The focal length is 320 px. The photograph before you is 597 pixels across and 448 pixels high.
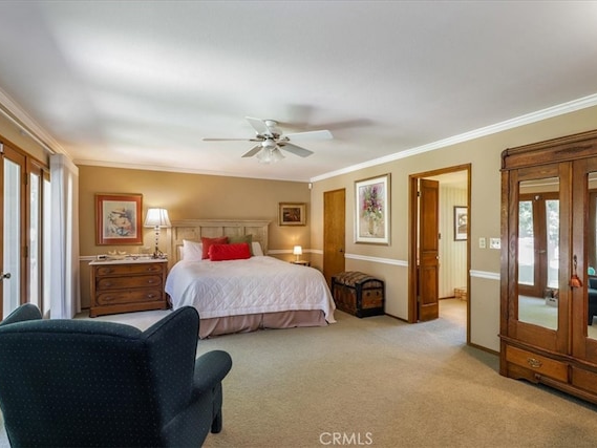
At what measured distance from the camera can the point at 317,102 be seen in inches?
111

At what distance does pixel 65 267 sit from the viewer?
13.5 ft

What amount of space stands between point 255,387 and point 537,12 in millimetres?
3159

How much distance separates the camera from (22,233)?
10.3 feet

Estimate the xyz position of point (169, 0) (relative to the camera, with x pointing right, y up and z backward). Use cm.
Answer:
(-63, 109, -153)

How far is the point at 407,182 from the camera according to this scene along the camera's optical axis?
4.62 metres

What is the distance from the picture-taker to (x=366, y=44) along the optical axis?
1937mm

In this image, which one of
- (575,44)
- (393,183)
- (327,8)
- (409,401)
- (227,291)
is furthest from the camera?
(393,183)

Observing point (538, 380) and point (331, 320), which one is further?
point (331, 320)

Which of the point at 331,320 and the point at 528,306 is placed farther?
the point at 331,320

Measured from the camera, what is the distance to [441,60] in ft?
6.96

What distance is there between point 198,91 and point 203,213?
3.79 m

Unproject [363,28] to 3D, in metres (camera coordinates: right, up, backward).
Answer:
(0.36, 1.10, -1.78)

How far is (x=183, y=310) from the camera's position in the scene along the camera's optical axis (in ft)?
4.38

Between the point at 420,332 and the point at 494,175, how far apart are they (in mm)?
2160

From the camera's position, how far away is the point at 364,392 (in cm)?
262

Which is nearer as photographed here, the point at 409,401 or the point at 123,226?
the point at 409,401

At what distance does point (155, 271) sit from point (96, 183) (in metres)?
1.85

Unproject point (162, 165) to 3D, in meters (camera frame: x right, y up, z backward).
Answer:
(-2.44, 1.05, -5.57)

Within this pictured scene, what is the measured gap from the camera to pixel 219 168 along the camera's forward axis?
5824 mm

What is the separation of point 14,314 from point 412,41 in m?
2.51

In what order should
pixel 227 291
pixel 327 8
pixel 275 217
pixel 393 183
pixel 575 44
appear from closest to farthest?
pixel 327 8, pixel 575 44, pixel 227 291, pixel 393 183, pixel 275 217

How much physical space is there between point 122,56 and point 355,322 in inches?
162
